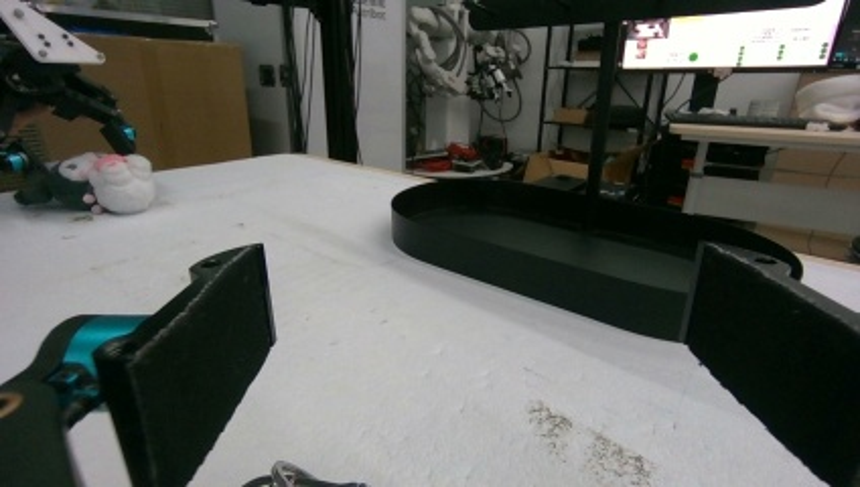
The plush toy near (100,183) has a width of 5.5cm.
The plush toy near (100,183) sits 41.2cm from the camera.
